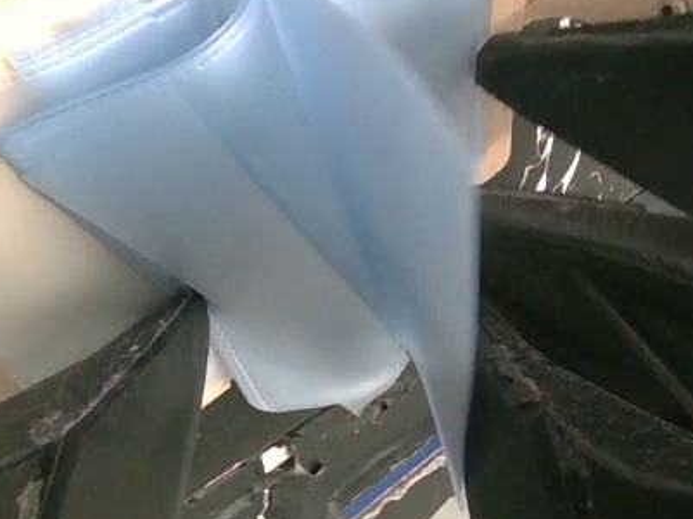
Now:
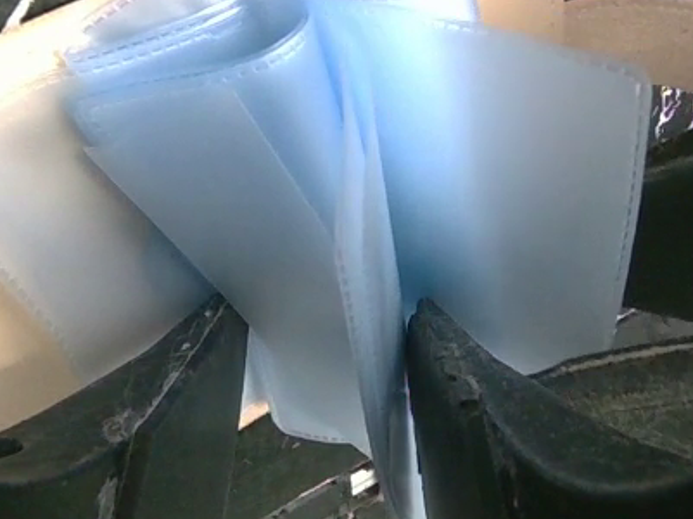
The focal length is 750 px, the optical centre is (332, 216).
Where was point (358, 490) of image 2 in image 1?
[271, 467]
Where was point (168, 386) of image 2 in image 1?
on the gripper
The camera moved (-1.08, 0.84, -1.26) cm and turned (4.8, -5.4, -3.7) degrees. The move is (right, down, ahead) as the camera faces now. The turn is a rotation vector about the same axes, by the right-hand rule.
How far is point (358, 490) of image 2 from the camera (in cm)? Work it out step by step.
Match in image 1: (271, 467)
Lens distortion: small
Without the rotation = (271, 467) rotated by (-4.8, 5.4, 3.7) degrees = (322, 535)
Shift in y = 535 - 490 = 45 px
Pixels from centre = 535 - 216 = 319 px
Depth = (focal length · move down - pixels from centre · move ahead) / shift = (750 · 0.84 - 319 · (-1.26)) / 45 = (630 - (-401.94)) / 45 = 1031.94 / 45 = 22.9 cm
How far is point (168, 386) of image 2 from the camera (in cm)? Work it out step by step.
Match in image 1: it moves with the camera, so can't triangulate
Depth by eye ≈ 9.3 cm
